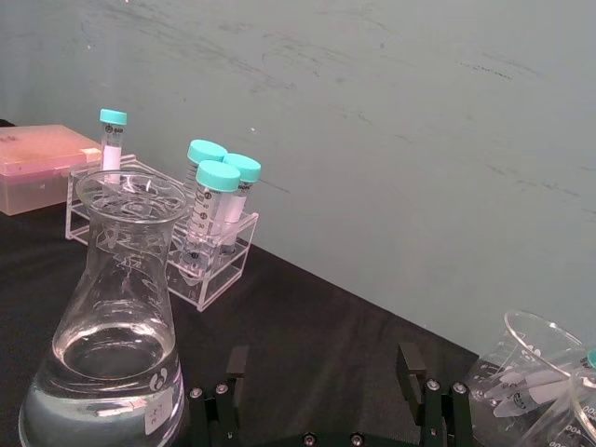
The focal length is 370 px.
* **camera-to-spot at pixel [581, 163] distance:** 55.0 cm
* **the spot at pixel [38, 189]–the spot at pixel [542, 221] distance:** 69.8 cm
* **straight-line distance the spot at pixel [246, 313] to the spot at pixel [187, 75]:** 55.1 cm
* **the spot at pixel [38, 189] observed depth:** 35.9 cm
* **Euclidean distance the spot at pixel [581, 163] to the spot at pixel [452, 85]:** 22.7 cm
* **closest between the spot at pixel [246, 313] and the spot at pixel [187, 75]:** the spot at pixel [246, 313]
